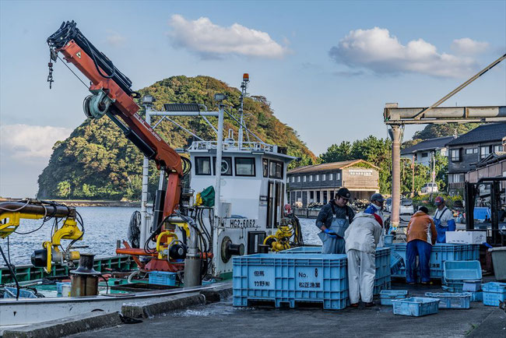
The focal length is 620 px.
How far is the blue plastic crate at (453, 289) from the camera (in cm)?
1029.7
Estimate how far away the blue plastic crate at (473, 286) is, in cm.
969.5
